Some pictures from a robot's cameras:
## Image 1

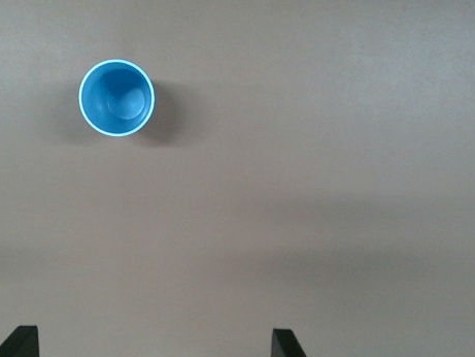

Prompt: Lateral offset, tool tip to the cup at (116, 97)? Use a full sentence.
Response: The left-right offset of the cup at (116, 97) with respect to the end effector is 74 mm left.

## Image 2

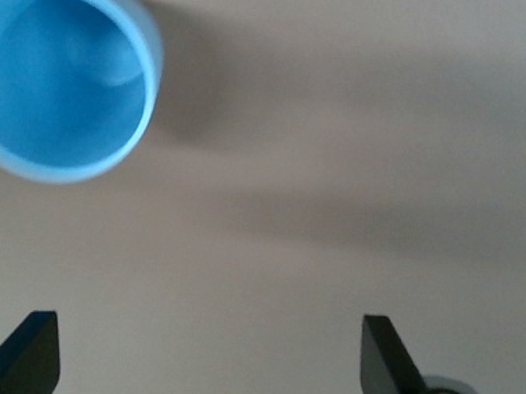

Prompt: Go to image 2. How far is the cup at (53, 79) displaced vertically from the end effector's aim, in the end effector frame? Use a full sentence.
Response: To bring the jaws onto the cup at (53, 79) vertically in the wrist view, the gripper should travel 77 mm up.

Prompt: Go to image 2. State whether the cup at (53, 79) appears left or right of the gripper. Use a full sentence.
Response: For alignment with the cup at (53, 79), the direction of travel is left.

